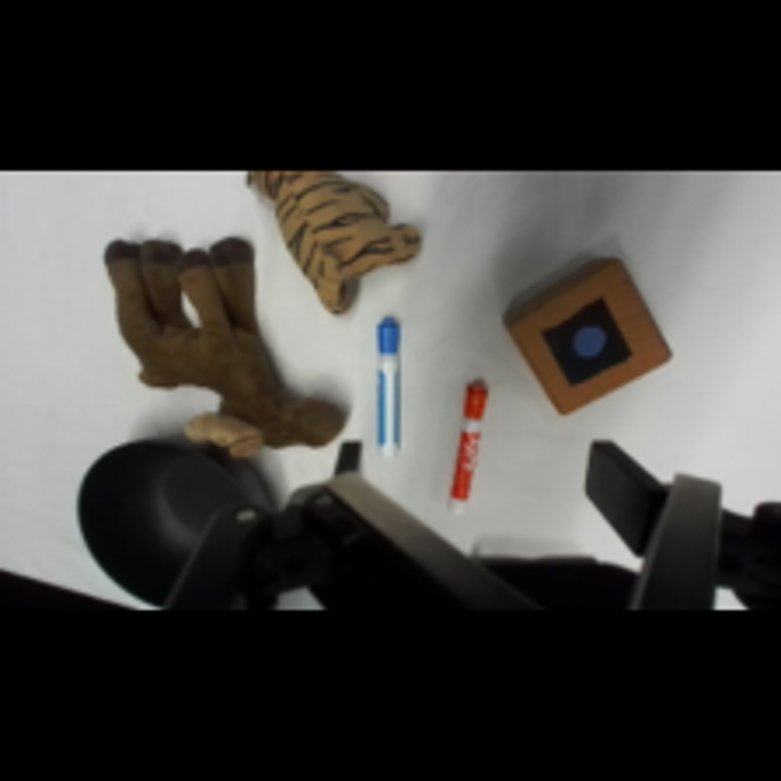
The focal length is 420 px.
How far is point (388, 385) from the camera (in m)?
0.361
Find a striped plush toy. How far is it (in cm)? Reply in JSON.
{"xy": [336, 228], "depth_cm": 27.7}
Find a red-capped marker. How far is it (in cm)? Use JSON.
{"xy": [479, 392], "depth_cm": 35.4}
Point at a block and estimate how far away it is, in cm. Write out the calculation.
Location: (590, 336)
Endpoints: (559, 285), (616, 389)
Size in the image = √((616 - 559)² + (389 - 285)²) = 119 px
Actual size ≈ 8.8 cm
Distance from the camera = focal length · actual size / size in the image = 420 · 8.8 / 119 = 31.1 cm
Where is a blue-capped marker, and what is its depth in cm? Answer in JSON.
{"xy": [388, 406], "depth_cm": 36.6}
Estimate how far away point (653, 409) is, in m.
0.351
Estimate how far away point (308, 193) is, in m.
0.285
